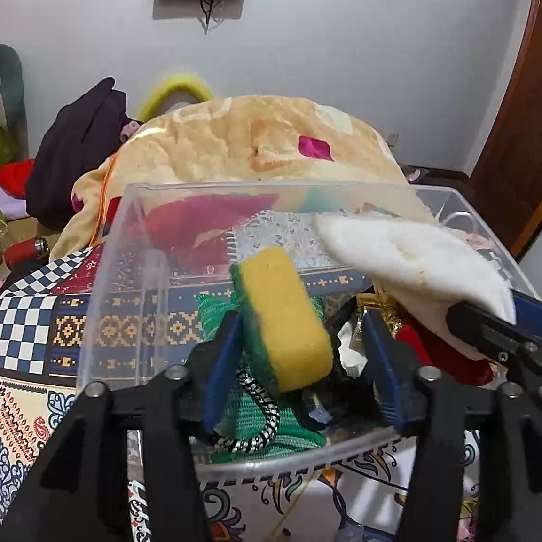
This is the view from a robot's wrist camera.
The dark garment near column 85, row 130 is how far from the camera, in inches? 20.3 inches
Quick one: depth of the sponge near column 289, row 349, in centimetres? 10.6 centimetres
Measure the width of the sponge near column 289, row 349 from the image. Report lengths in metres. 0.031 metres
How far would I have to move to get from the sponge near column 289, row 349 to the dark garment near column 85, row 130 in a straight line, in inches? 29.1 inches
